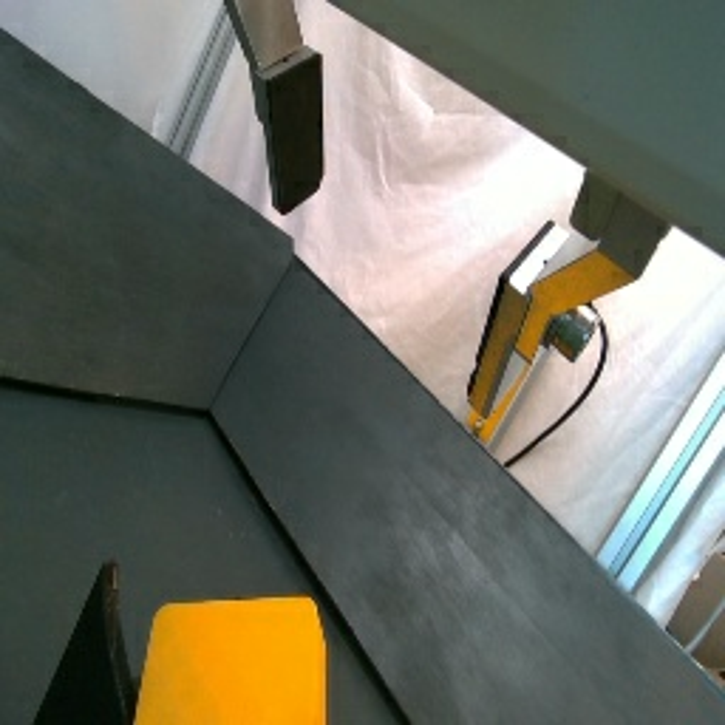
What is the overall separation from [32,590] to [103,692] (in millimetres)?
104

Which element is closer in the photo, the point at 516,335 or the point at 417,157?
the point at 516,335

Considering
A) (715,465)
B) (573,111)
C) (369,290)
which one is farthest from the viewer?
(369,290)

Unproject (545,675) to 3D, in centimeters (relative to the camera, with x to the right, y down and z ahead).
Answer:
(15.2, 18.6, 35.0)

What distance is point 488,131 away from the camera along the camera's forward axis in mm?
651

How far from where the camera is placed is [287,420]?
0.475 m

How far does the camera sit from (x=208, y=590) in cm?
31.3

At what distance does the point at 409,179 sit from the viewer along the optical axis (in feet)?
2.278

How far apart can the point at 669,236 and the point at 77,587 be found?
0.603 meters

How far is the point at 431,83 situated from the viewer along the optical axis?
0.699m

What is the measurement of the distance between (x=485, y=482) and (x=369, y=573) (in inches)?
5.44

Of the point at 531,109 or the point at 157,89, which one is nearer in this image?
the point at 531,109

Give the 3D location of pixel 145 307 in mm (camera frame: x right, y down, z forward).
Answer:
(-200, -42, 425)

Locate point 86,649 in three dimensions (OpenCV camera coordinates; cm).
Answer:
(-10.7, 8.5, 17.5)

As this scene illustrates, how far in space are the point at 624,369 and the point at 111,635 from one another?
0.516 meters

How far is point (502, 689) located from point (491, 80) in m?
0.365

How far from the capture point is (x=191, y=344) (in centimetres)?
46.6

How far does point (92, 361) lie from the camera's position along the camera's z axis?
37.7 cm

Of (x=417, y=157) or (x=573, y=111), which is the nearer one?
(x=573, y=111)

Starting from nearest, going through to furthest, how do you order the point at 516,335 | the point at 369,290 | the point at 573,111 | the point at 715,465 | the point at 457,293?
the point at 573,111
the point at 516,335
the point at 715,465
the point at 457,293
the point at 369,290

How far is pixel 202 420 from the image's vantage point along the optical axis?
477 millimetres

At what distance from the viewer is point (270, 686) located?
155 mm

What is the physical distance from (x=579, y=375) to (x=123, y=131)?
530 mm
